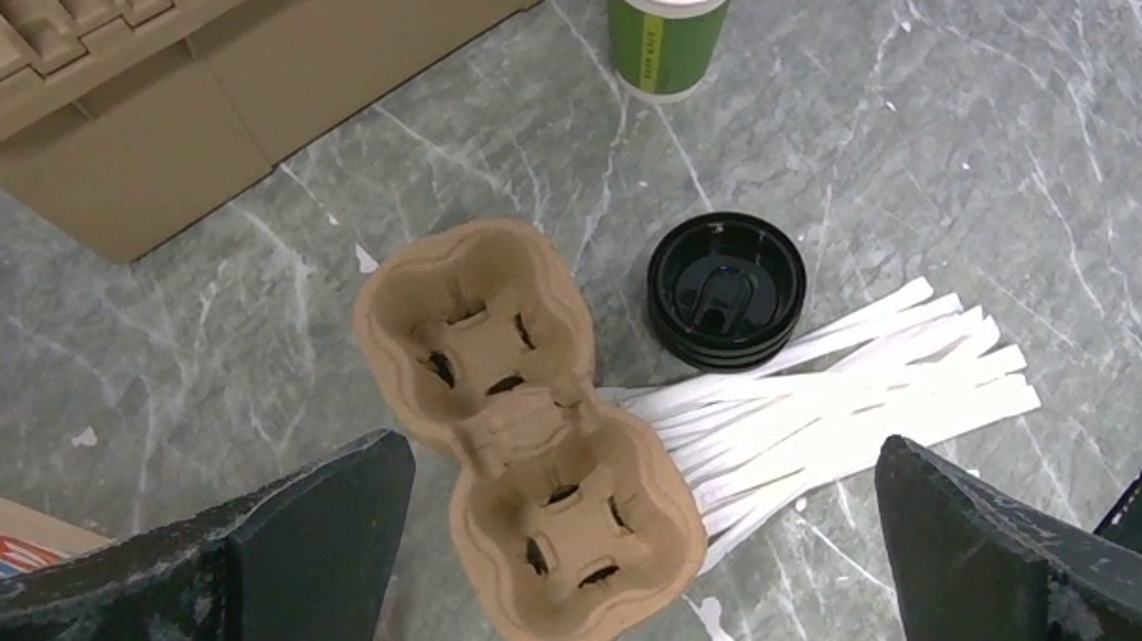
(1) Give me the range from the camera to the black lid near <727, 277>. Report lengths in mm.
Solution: 477
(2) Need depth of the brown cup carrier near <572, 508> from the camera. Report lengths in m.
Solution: 0.413
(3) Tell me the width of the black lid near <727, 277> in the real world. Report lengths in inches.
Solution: 3.5
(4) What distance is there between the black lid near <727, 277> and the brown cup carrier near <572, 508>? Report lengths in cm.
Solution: 16.2
